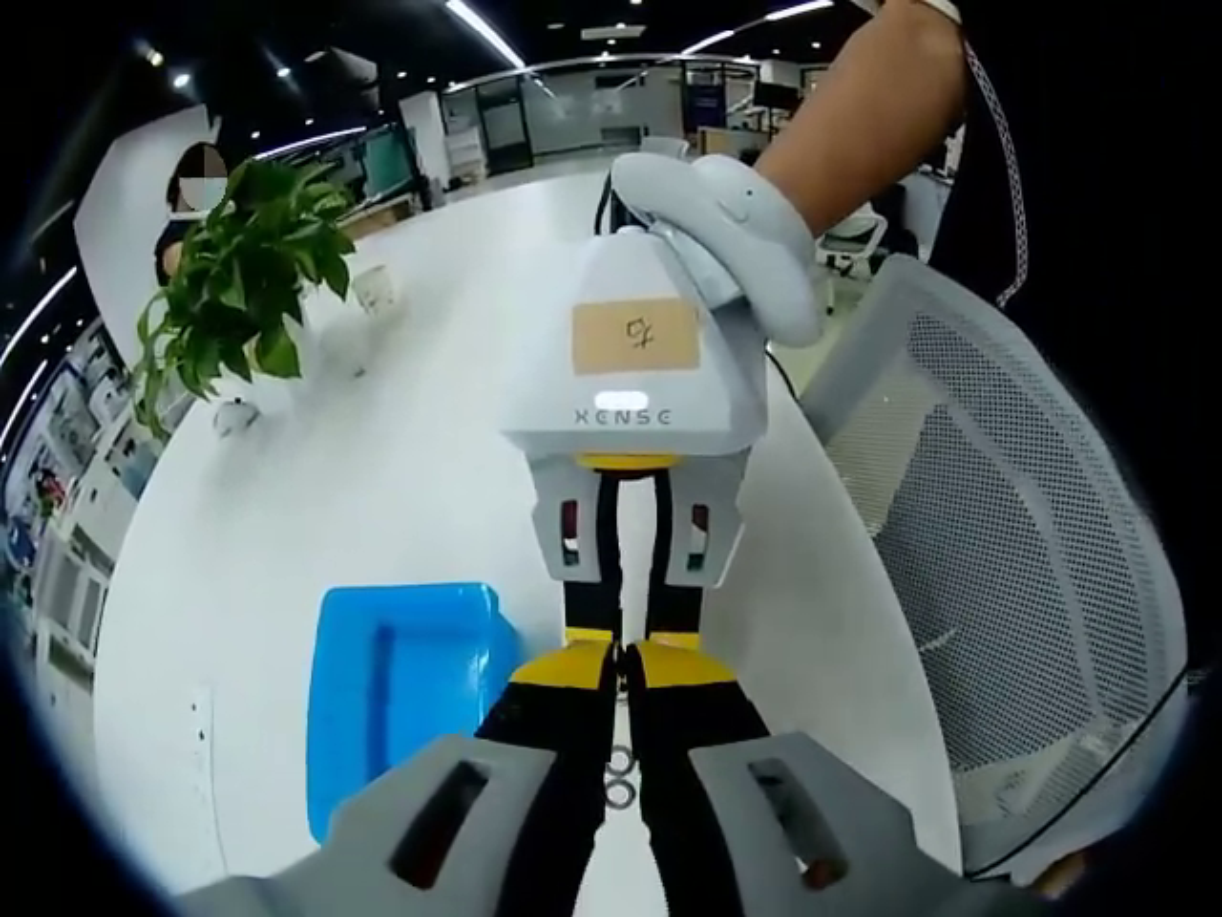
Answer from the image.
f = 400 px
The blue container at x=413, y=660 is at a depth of 21.3 centimeters.
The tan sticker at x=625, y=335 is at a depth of 7.8 centimeters.
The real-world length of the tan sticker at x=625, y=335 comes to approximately 2.5 centimeters.
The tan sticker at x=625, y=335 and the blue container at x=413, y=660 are 24.5 centimeters apart.
